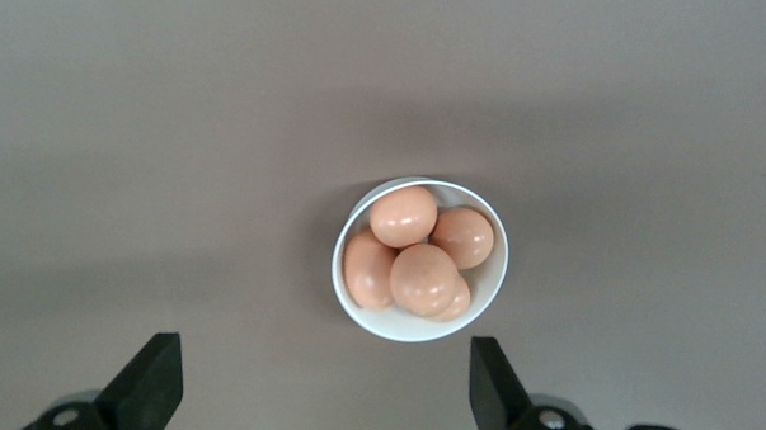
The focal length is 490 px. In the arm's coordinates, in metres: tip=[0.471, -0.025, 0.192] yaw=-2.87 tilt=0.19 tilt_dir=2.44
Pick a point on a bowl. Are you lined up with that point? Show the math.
Bowl: at (417, 334)
Where the gripper would land: (315, 181)
Gap right in the image ≈ 0.066 m
Gap up in the image ≈ -0.105 m
Image right, in the arm's axes = (cos(yaw), sin(yaw)) = (cos(-2.87), sin(-2.87)) = (-0.963, -0.268)
Image up, in the arm's axes = (-sin(yaw), cos(yaw)) = (0.268, -0.963)
Move = gap right × image right + gap up × image up = 0.066 × (-0.963, -0.268) + (-0.105) × (0.268, -0.963) = (-0.092, 0.083) m
New position = tip + move = (0.471, -0.025) + (-0.092, 0.083) = (0.379, 0.058) m
Distance to move = √((-0.092)² + 0.083²) = 0.124 m
Lined up (within 0.02 m)? 0.124 ≥ 0.02, so no
